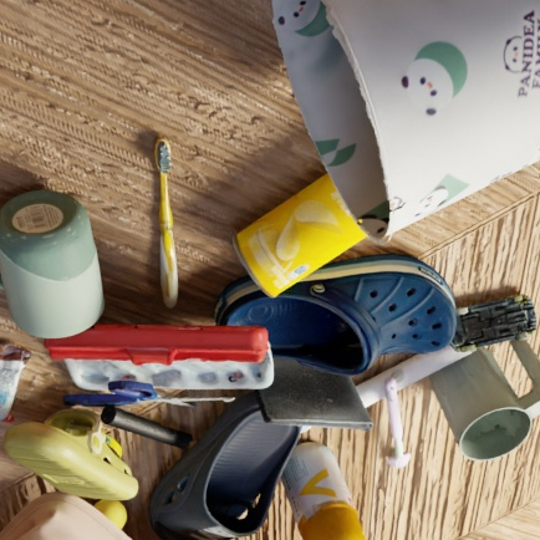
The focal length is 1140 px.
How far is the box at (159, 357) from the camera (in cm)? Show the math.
Edge pixels: (50, 357), (272, 357)
Actual size parallel to the image plane ≈ 20.8 cm
Size in the image = 272 − 50 = 222 px
Depth = focal length × actual size ÷ size in the image = 1140 × 20.8 ÷ 222 = 106.8 cm
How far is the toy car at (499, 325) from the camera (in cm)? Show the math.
Edge pixels: (454, 335), (537, 317)
Actual size parallel to the image plane ≈ 9.0 cm
Size in the image = √((537 − 454)² + (335 − 317)²) = 85 px
Depth = focal length × actual size ÷ size in the image = 1140 × 9.0 ÷ 85 = 120.7 cm
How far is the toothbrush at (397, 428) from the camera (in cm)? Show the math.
Edge pixels: (395, 378), (398, 468)
Actual size parallel to the image plane ≈ 10.2 cm
Size in the image = √((398 − 395)² + (468 − 378)²) = 90 px
Depth = focal length × actual size ÷ size in the image = 1140 × 10.2 ÷ 90 = 129.2 cm
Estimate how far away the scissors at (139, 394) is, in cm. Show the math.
Edge pixels: (63, 398), (236, 398)
Actual size parallel to the image plane ≈ 17.3 cm
Size in the image = 236 − 63 = 173 px
Depth = focal length × actual size ÷ size in the image = 1140 × 17.3 ÷ 173 = 114.0 cm
